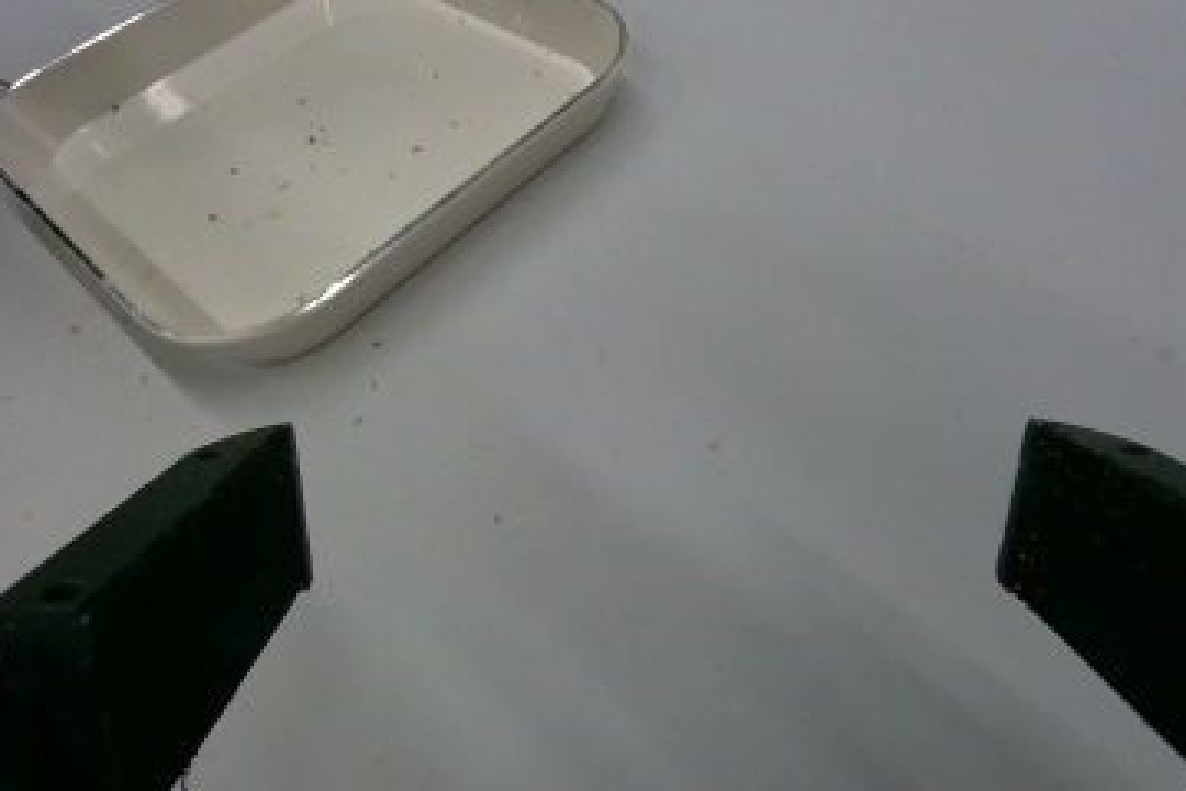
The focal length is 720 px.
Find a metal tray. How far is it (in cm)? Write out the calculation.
Position in the image: (258, 146)
Edges: (4, 179), (525, 179)
Apparent span = 525 − 4 = 521 px
Real span ≈ 14.6 cm
Depth = focal length × real span ÷ apparent span = 720 × 14.6 ÷ 521 = 20.2 cm
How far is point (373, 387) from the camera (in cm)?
16.2
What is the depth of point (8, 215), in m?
0.21
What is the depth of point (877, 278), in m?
0.17
